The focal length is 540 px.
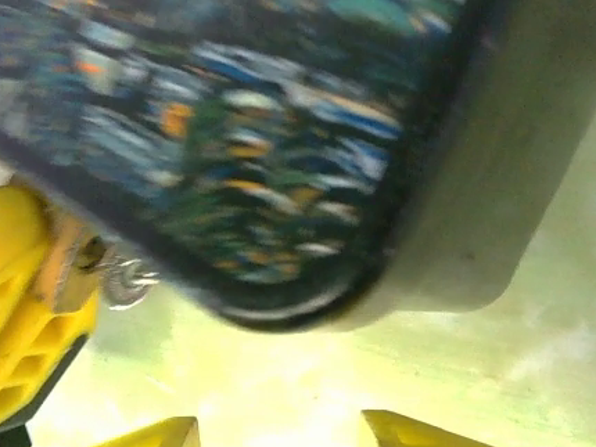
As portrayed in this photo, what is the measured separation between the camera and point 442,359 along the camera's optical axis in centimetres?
14.7

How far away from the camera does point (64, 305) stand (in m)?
0.122

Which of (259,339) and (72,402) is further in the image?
(72,402)

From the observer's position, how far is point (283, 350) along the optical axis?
0.568 feet

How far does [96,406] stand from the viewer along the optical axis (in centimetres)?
22.1

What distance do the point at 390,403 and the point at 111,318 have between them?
0.121 m

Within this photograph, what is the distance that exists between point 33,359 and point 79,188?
8.6cm

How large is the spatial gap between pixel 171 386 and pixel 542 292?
0.435 ft

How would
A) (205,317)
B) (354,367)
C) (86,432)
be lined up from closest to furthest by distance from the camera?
1. (354,367)
2. (205,317)
3. (86,432)

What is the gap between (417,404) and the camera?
15.0cm

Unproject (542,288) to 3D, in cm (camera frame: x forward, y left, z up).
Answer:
(13.4, -6.0, -1.6)

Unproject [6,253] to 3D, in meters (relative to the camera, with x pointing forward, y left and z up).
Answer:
(0.105, 0.059, -0.006)

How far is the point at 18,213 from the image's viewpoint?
109 mm

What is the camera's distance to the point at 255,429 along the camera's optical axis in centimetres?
17.8

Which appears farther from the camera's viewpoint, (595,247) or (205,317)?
(205,317)

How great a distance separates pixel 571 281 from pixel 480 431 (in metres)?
0.045

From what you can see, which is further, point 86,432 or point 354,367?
point 86,432

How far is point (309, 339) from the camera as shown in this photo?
0.552 feet

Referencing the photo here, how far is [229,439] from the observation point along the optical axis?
0.604 feet

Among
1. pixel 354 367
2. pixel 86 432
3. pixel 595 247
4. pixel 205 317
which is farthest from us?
pixel 86 432

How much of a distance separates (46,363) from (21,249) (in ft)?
0.150

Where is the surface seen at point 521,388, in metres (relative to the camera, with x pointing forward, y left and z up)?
(0.136, -0.056, -0.041)

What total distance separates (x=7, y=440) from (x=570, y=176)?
0.577 ft
